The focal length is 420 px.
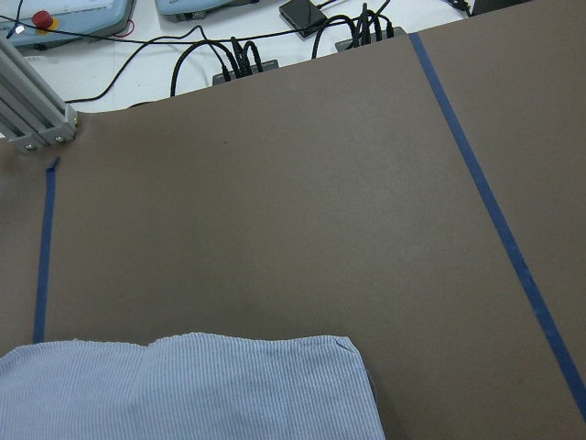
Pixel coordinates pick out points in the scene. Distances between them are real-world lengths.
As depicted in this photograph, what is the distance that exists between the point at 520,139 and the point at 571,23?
0.158 m

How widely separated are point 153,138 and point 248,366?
0.253 metres

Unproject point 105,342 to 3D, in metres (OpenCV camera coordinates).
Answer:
(-0.155, 0.102, 0.348)

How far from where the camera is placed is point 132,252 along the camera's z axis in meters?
0.381

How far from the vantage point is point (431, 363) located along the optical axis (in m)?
0.305

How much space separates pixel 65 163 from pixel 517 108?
449 mm

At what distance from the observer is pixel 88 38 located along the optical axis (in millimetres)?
692

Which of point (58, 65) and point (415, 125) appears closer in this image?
point (415, 125)

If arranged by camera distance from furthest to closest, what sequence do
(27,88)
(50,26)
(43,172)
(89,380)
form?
(50,26) > (43,172) > (27,88) > (89,380)

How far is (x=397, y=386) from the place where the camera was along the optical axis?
11.87 inches

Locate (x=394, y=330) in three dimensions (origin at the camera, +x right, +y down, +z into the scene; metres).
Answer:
(0.075, 0.084, 0.319)

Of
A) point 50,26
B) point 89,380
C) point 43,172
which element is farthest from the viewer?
point 50,26

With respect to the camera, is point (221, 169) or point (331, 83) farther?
point (331, 83)

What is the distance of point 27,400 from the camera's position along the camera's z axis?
0.333 metres

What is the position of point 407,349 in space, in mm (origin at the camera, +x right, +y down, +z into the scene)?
(84, 96, 311)

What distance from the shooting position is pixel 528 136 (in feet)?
1.231

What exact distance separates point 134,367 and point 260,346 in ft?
0.335

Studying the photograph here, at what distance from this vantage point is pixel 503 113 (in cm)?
39.0

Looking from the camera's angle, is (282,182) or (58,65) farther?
(58,65)

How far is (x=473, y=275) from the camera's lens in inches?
12.93

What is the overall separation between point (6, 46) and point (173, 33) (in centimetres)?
34.4

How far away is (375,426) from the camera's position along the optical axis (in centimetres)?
28.6

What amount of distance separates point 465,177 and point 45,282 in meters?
0.384
